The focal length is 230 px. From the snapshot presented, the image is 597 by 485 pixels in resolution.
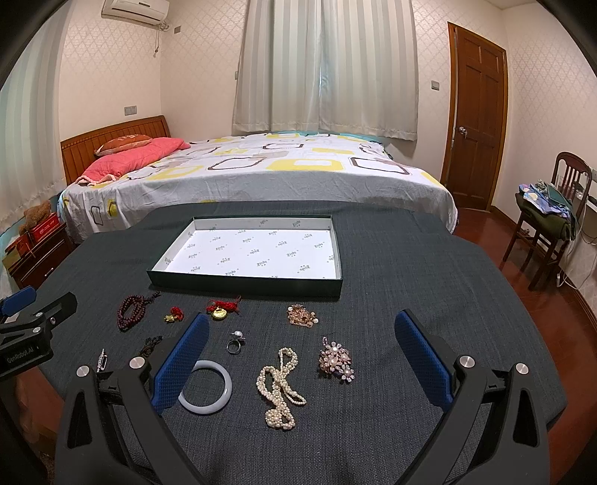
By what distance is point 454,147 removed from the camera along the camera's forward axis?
171.2cm

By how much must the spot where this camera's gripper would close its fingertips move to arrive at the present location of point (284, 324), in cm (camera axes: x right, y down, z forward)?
(-2.4, 6.3, 16.5)

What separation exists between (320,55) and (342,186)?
161.4cm

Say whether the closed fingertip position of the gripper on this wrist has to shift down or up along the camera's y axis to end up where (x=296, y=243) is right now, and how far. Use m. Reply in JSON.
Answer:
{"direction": "up", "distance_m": 0.051}

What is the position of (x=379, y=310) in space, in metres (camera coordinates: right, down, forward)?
(0.113, 0.087, 0.312)

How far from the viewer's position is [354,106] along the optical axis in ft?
5.341

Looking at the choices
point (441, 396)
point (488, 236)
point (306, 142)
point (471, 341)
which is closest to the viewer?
point (441, 396)

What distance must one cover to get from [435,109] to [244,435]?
2.435m

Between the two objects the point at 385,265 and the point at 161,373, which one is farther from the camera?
the point at 385,265

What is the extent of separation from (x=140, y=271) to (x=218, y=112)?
2043 millimetres

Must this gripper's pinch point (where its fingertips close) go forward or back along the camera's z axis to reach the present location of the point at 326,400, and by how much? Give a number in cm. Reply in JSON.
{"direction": "forward", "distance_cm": 7.5}

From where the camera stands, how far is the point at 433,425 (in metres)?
0.159

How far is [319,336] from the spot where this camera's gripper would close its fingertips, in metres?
0.167

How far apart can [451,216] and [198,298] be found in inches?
30.48

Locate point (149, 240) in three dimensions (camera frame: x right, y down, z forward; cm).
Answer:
(-38.2, -2.6, 48.3)

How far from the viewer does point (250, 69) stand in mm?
1515

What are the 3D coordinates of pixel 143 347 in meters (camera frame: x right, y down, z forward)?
(-0.216, 0.133, 0.237)

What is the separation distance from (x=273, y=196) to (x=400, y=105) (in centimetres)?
169.0

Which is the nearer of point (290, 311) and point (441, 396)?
point (441, 396)

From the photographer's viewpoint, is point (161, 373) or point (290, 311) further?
point (290, 311)

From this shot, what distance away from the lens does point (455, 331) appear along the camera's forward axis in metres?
0.262

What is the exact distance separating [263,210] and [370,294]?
40.0 cm

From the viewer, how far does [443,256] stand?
1.385 feet

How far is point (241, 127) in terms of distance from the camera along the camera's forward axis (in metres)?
1.841

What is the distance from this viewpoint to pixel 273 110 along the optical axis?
1.712 m

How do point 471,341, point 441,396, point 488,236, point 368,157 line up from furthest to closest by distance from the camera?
point 488,236 → point 368,157 → point 471,341 → point 441,396

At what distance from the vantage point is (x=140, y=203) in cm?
75.6
